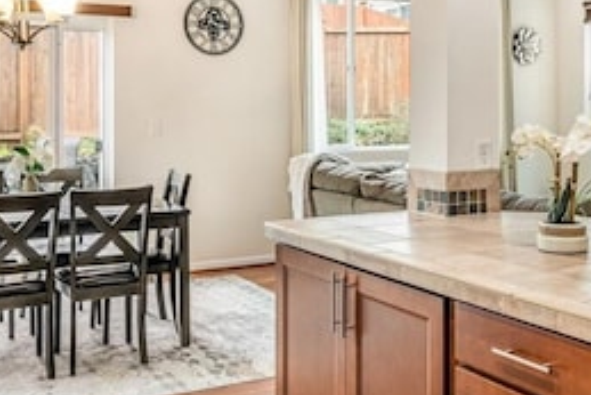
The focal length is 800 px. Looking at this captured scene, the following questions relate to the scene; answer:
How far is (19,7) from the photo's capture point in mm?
4923

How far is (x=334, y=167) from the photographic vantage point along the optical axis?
607 cm

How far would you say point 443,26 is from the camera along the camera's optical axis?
9.75 ft

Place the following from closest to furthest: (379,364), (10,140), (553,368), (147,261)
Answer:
1. (553,368)
2. (379,364)
3. (147,261)
4. (10,140)

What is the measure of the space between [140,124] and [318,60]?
164cm

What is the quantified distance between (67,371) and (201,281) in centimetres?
209

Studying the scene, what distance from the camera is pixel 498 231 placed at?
2635 mm

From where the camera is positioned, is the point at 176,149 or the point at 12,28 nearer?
the point at 12,28

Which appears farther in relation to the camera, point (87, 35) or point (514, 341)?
point (87, 35)

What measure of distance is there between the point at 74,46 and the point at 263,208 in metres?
2.03

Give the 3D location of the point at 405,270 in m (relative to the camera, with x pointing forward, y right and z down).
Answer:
(2.14, 0.29, 0.19)

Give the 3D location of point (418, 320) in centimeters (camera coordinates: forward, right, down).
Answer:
(213, 33, 32)

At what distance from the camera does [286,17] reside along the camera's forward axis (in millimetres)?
6833

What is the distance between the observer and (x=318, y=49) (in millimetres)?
6884

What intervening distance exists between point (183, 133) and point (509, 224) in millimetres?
4139

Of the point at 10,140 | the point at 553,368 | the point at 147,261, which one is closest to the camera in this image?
the point at 553,368

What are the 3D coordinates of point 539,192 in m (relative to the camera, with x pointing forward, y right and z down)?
(8.45, 2.61, -0.06)

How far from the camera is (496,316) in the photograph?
1883 millimetres

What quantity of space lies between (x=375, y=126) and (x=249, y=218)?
1.48m

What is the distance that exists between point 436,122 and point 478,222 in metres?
0.43

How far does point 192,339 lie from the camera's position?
4639mm

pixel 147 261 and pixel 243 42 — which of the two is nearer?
pixel 147 261

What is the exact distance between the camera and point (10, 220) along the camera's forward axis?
447 cm
